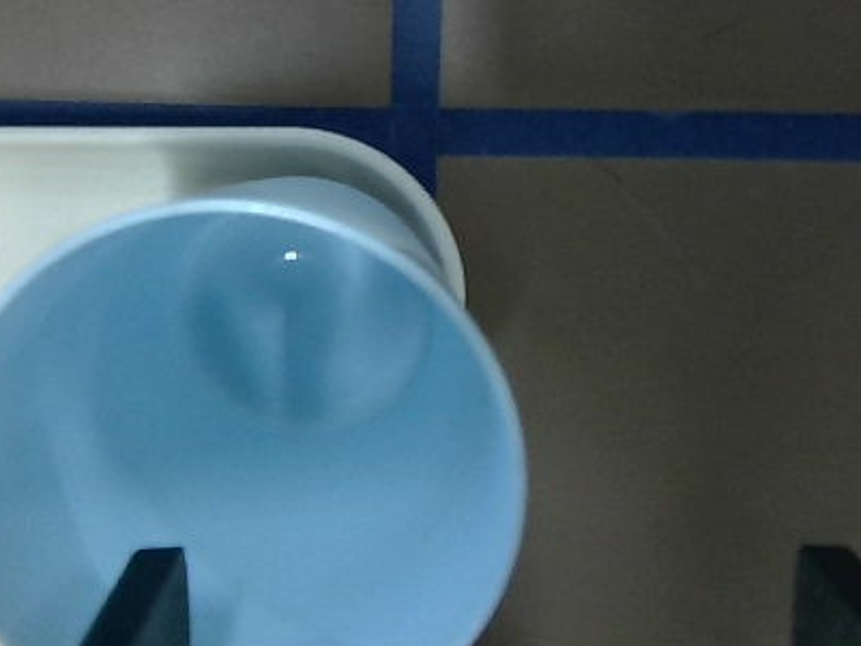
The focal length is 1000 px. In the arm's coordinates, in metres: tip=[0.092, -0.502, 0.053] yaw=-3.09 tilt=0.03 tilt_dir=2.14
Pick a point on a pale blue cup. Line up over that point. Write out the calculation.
Pale blue cup: at (239, 376)
Where the gripper would land: (478, 434)
Offset right in the picture ≈ -0.051 m
Offset up in the picture ≈ 0.016 m
Picture right, in the arm's axes = (cos(yaw), sin(yaw)) = (cos(-3.09), sin(-3.09)) = (-0.999, -0.052)
Picture up, in the arm's axes = (-sin(yaw), cos(yaw)) = (0.052, -0.999)
Move = offset right * picture right + offset up * picture up = -0.051 * (-0.999, -0.052) + 0.016 * (0.052, -0.999) = (0.052, -0.013) m
New position = tip + move = (0.092, -0.502) + (0.052, -0.013) = (0.144, -0.515) m
Length of the move = sqrt(0.052^2 + (-0.013)^2) = 0.054 m
Already lined up (within 0.02 m)? 0.054 >= 0.02, so no
